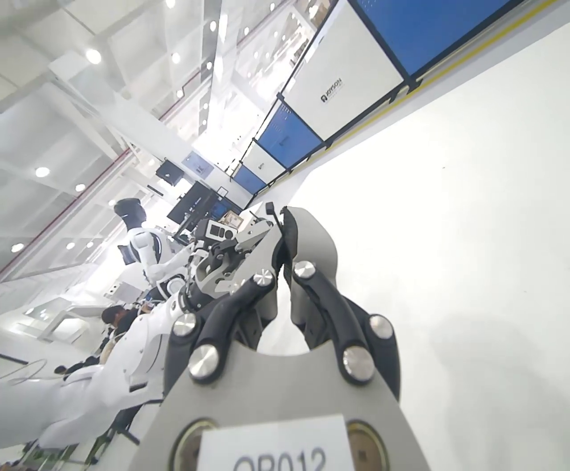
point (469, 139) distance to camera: 27 centimeters
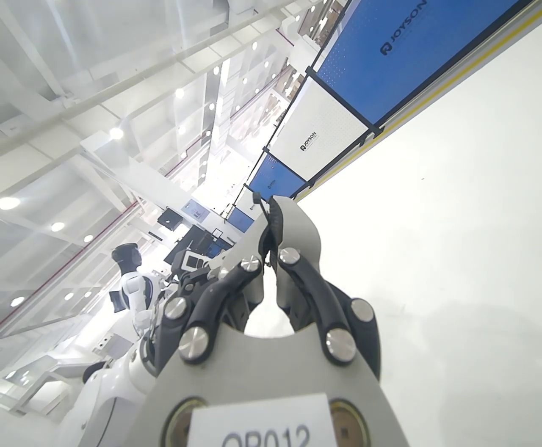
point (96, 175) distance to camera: 522 centimeters
